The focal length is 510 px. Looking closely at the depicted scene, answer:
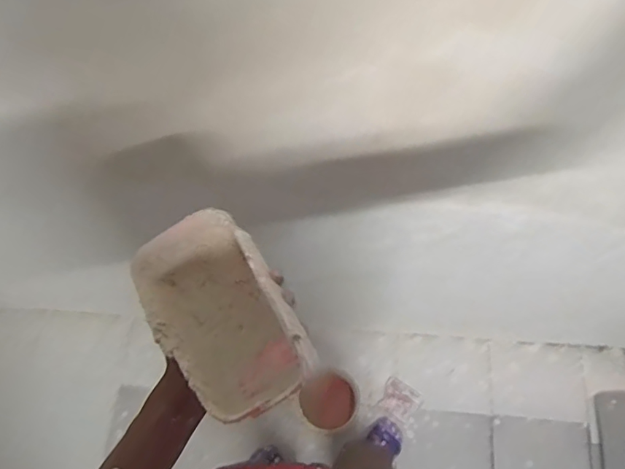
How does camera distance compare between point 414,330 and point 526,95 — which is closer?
point 526,95

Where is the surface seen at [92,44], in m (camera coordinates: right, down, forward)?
(-0.236, -0.205, 0.550)

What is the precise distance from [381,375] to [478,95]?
1.20 m

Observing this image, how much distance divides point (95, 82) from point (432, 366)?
4.351 feet

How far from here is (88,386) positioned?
1.79 m

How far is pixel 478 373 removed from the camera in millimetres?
1596

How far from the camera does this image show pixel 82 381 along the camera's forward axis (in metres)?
1.79

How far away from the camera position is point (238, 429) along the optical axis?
1.51 m

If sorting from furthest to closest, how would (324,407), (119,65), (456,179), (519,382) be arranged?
1. (519,382)
2. (324,407)
3. (456,179)
4. (119,65)

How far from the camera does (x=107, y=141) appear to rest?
0.68m

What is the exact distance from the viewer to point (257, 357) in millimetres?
504

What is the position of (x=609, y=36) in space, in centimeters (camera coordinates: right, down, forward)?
(27.7, -18.4, 47.2)

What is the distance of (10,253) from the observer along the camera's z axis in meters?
1.66

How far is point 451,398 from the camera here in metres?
1.58

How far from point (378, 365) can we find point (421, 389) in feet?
0.51

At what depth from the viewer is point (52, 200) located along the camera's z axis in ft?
5.15

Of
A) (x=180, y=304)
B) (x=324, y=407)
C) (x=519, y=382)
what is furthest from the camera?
(x=519, y=382)

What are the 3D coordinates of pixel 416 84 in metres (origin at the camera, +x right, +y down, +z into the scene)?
(0.109, -0.158, 0.536)

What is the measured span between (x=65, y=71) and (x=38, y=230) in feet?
4.02

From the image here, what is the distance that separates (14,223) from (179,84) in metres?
1.31

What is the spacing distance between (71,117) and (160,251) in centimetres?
27.2

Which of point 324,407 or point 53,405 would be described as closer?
point 324,407

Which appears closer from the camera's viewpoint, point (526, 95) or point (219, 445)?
point (526, 95)
